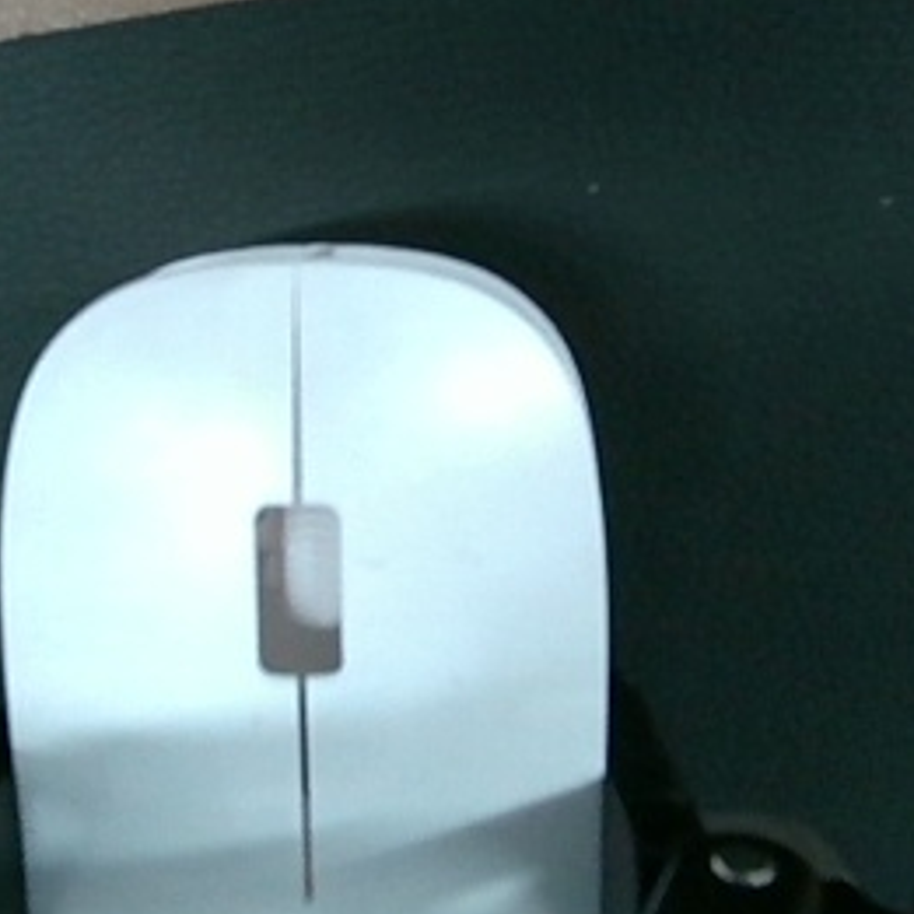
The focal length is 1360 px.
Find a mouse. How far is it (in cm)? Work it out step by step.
Pixel: (306, 513)
Edge pixels: (5, 668), (607, 668)
Size in pixels = 607 − 5 = 602 px
Physical size ≈ 5.6 cm
Distance from the camera = focal length × physical size ÷ size in pixels = 1360 × 5.6 ÷ 602 = 12.7 cm
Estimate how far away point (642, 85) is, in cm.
14.9
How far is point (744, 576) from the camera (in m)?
0.156
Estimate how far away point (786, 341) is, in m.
0.152
